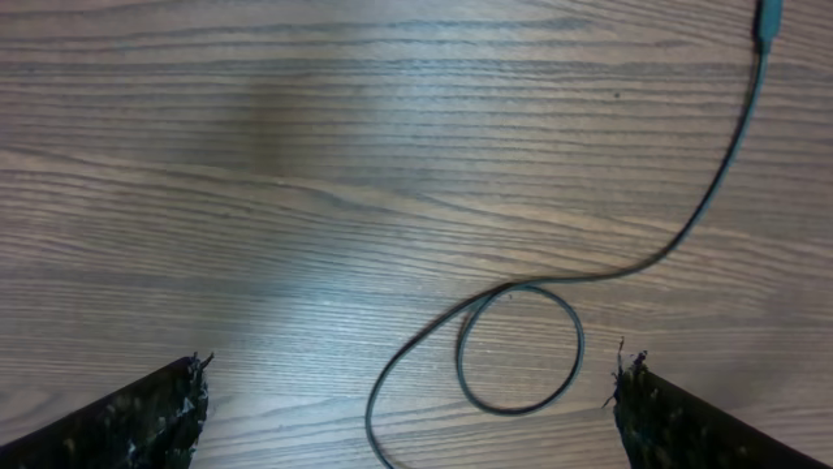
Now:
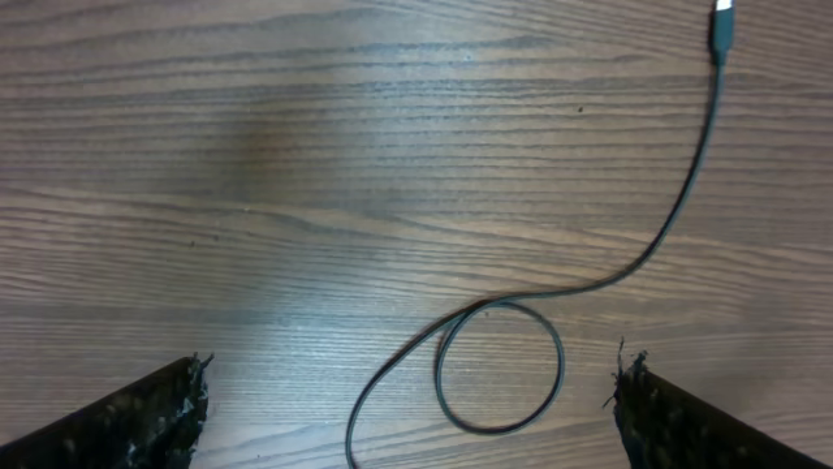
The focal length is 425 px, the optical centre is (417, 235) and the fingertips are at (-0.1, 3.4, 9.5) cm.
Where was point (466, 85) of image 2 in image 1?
[504, 65]
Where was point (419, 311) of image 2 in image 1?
[444, 291]
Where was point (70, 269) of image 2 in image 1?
[107, 235]
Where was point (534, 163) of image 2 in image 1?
[567, 148]
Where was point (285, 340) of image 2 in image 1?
[312, 314]
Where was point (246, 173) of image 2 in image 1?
[279, 147]
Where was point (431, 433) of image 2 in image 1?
[450, 411]
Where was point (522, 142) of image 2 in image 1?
[557, 126]
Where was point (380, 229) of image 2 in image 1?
[410, 208]
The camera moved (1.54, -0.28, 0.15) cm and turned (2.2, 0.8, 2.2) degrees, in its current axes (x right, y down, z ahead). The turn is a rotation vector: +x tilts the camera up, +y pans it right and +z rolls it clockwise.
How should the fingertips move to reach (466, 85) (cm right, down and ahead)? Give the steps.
Match in image 1: (504, 65)
Lens distortion: small
With the camera's turn undone = (504, 65) rotated by (-2.2, -0.8, -2.2) degrees = (490, 81)
Parallax in x = 490 - 466 = 24 px
Pixels from centre = 490 - 417 = 73 px
Depth = (focal length * move right - pixels from centre * move ahead) / parallax = (425 * 1.54 - 73 * 0.15) / 24 = (654.5 - 10.95) / 24 = 643.55 / 24 = 26.8 cm
Right of the camera = (x - centre x) * depth / focal length = (466 - 417) * 26.8 / 425 = 3.1 cm
Down from the camera = (y - centre y) * depth / focal length = (85 - 235) * 26.8 / 425 = -9.5 cm
From the fingertips = (right, down, depth) - fingertips = (3.1, -9.5, 26.8) - (-0.1, 3.4, 9.5) = (3.2, -12.9, 17.3) cm
Between the fingers? no
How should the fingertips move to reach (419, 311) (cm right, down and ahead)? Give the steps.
Match in image 1: (444, 291)
Lens distortion: small
With the camera's turn undone = (444, 291) rotated by (-2.2, -0.8, -2.2) degrees = (441, 307)
Parallax in x = 441 - 419 = 22 px
Pixels from centre = 441 - 417 = 24 px
Depth = (focal length * move right - pixels from centre * move ahead) / parallax = (425 * 1.54 - 24 * 0.15) / 22 = (654.5 - 3.6) / 22 = 650.9 / 22 = 29.6 cm
Right of the camera = (x - centre x) * depth / focal length = (419 - 417) * 29.6 / 425 = 0.1 cm
Down from the camera = (y - centre y) * depth / focal length = (311 - 235) * 29.6 / 425 = 5.3 cm
From the fingertips = (right, down, depth) - fingertips = (0.1, 5.3, 29.6) - (-0.1, 3.4, 9.5) = (0.2, 1.9, 20.1) cm
Between the fingers? no
